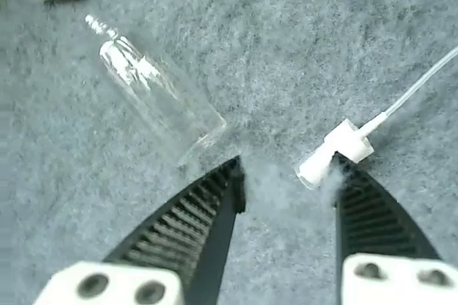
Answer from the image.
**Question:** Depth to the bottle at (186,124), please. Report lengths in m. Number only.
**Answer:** 0.240

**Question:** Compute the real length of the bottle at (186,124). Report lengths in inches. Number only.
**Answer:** 4.1

